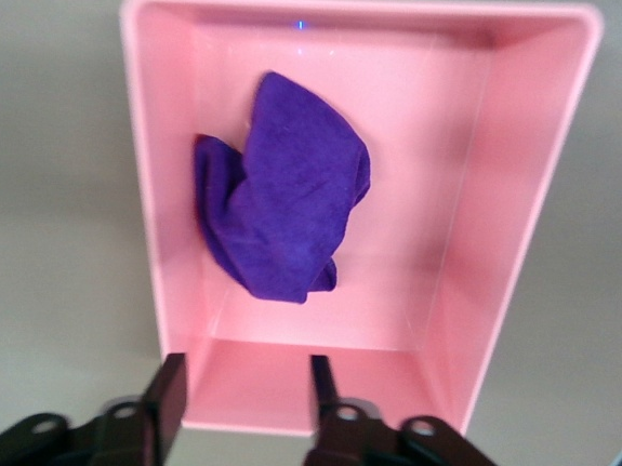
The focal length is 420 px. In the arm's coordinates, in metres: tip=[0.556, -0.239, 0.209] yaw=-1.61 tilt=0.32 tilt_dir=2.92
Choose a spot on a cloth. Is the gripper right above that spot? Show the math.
Cloth: pixel (287, 202)
Where the gripper would land: (273, 221)
Error right in the image: about 0.010 m
Error up in the image: about 0.012 m
Image right, in the arm's axes = (cos(yaw), sin(yaw)) = (cos(-1.61), sin(-1.61)) = (-0.039, -0.999)
Image up, in the arm's axes = (-sin(yaw), cos(yaw)) = (0.999, -0.039)
Move = error right * image right + error up * image up = 0.010 * (-0.039, -0.999) + 0.012 * (0.999, -0.039) = (0.012, -0.010) m
Goal = tip + move = (0.556, -0.239) + (0.012, -0.010) = (0.568, -0.249) m
Length of the move = sqrt(0.012^2 + (-0.010)^2) = 0.016 m
Lined up (within 0.02 m)? 0.016 < 0.02, so yes
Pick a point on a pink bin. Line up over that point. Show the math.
Pink bin: pixel (534, 182)
Where the gripper would land: (273, 221)
Error right in the image: about 0.163 m
Error up in the image: about 0.039 m
Image right, in the arm's axes = (cos(yaw), sin(yaw)) = (cos(-1.61), sin(-1.61)) = (-0.039, -0.999)
Image up, in the arm's axes = (-sin(yaw), cos(yaw)) = (0.999, -0.039)
Move = error right * image right + error up * image up = 0.163 * (-0.039, -0.999) + 0.039 * (0.999, -0.039) = (0.033, -0.164) m
Goal = tip + move = (0.556, -0.239) + (0.033, -0.164) = (0.589, -0.403) m
Length of the move = sqrt(0.033^2 + (-0.164)^2) = 0.167 m
Lined up to begin with (within 0.02 m)? 0.167 >= 0.02, so no
